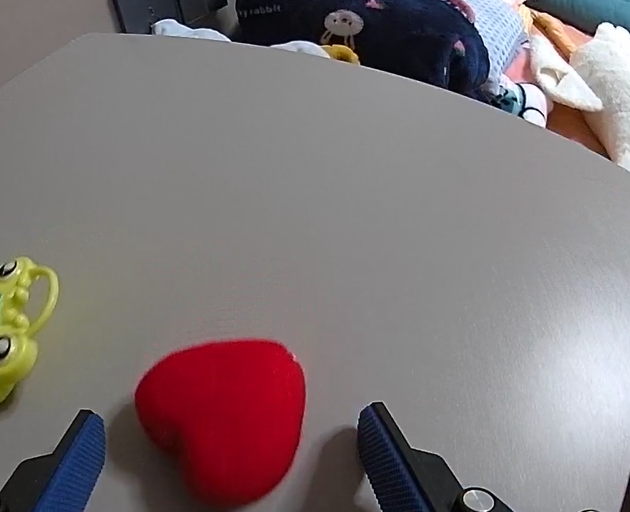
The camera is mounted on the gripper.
The image puts the red plush heart at <227, 414> at a depth of 0.101 m.
The distance between the lens and point <527, 337> is 0.144 m.
The image puts point <308, 450> at a depth of 0.118 m.
Point <198, 257> is at a depth of 0.165 m.
Along the camera's viewing axis, point <124, 457> is 0.113 m out.
The distance of the red plush heart at <227, 414> from point <308, 450> is about 0.031 m.
Seen from the camera, of point <570, 152> and point <576, 341> the further one is point <570, 152>.
The direct distance between point <302, 63> and point <124, 457> works out to 0.257 m.
